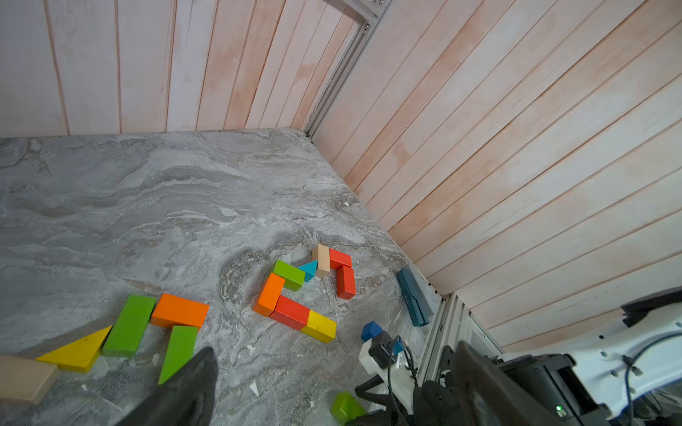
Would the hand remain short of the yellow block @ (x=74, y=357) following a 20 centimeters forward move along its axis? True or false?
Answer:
false
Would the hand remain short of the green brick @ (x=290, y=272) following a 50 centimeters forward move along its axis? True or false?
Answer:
false
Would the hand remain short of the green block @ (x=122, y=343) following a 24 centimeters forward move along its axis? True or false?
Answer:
false
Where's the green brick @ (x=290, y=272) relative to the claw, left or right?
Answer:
left
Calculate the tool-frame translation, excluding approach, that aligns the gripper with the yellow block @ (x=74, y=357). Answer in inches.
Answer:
10.4 inches left, 5.5 inches down
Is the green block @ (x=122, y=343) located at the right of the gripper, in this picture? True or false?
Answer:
false
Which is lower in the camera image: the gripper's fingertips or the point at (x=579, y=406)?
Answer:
the point at (x=579, y=406)
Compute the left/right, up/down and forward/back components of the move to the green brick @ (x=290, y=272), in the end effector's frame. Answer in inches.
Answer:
3.2 inches left, 7.6 inches down, 11.2 inches forward
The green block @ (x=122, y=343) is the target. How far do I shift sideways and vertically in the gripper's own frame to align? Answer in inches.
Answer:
9.3 inches left, 5.9 inches down
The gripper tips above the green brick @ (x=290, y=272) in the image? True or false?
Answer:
false
